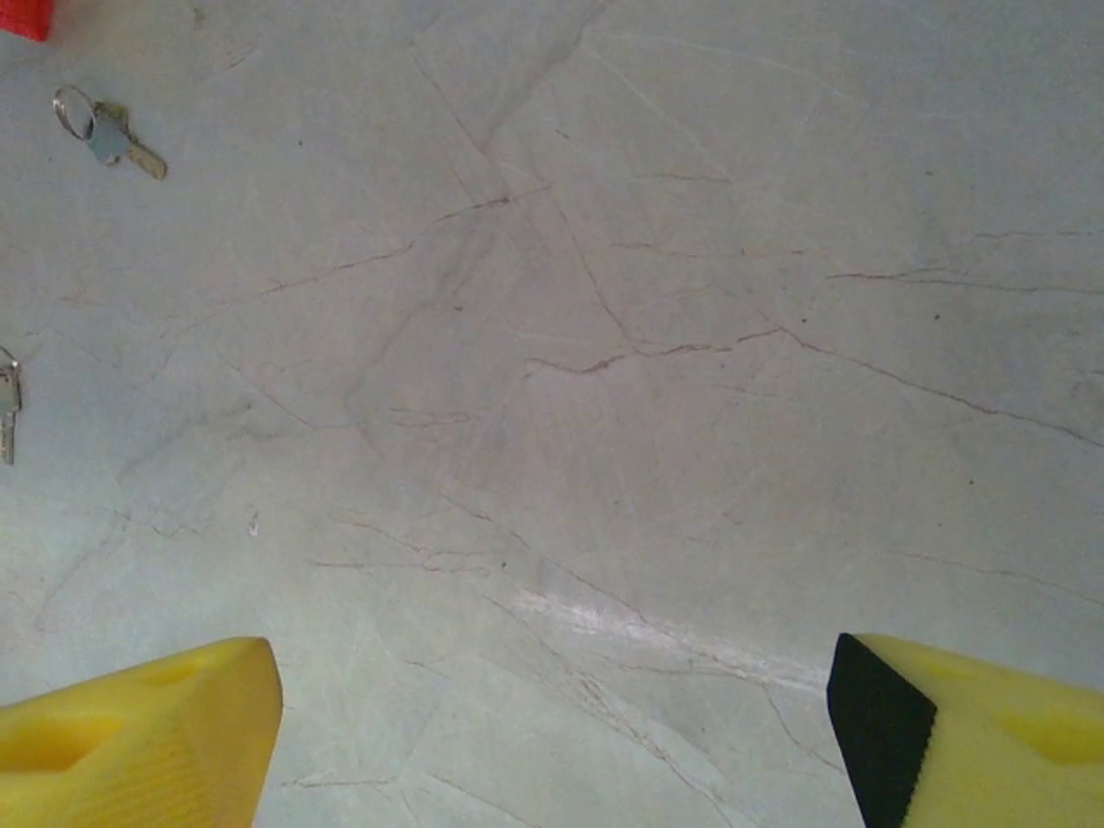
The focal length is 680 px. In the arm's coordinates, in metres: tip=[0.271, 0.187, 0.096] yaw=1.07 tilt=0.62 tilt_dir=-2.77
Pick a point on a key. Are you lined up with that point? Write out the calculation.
Key: at (112, 142)
Where the gripper would land if lowered vertically: (721, 534)
Gap right in the image ≈ -0.251 m
Gap up in the image ≈ 0.136 m
Image right, in the arm's axes = (cos(yaw), sin(yaw)) = (cos(1.07), sin(1.07)) = (0.480, 0.877)
Image up, in the arm's axes = (-sin(yaw), cos(yaw)) = (-0.877, 0.480)
Move = gap right · image right + gap up · image up = -0.251 · (0.480, 0.877) + 0.136 · (-0.877, 0.480) = (-0.240, -0.155) m
Target = tip + move = (0.271, 0.187) + (-0.240, -0.155) = (0.031, 0.032) m
Length of the move = √((-0.240)² + (-0.155)²) = 0.286 m
Lined up (within 0.02 m)? 0.286 ≥ 0.02, so no
